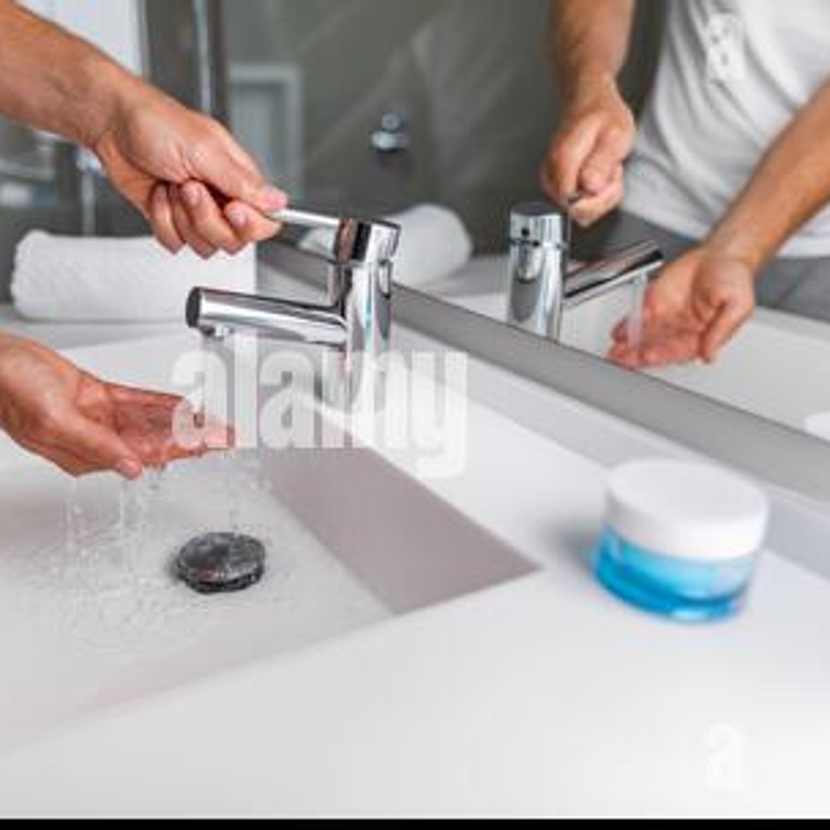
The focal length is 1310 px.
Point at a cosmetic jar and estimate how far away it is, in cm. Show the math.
Position in the image: (681, 539)
Edge pixels: (607, 520), (757, 558)
Size in the image = sqrt((757 - 607)**2 + (558 - 520)**2) = 155 px
Real size ~ 7.4 cm
Distance = focal length * real size / size in the image = 1310 * 7.4 / 155 = 62.5 cm
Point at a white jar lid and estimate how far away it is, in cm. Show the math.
Position in the image: (686, 509)
Edge pixels: (610, 495), (765, 525)
Size in the image = sqrt((765 - 610)**2 + (525 - 495)**2) = 158 px
Real size ~ 7.5 cm
Distance = focal length * real size / size in the image = 1310 * 7.5 / 158 = 62.2 cm
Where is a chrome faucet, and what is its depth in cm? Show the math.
Position in the image: (331, 318)
Edge pixels: (189, 326), (391, 285)
Size in the image = sqrt((391 - 189)**2 + (326 - 285)**2) = 206 px
Real size ~ 13.7 cm
Distance = focal length * real size / size in the image = 1310 * 13.7 / 206 = 87.1 cm
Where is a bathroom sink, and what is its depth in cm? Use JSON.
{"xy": [102, 555], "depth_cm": 86.5}
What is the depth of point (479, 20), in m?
0.98
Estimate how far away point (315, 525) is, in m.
0.89
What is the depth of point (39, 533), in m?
0.89
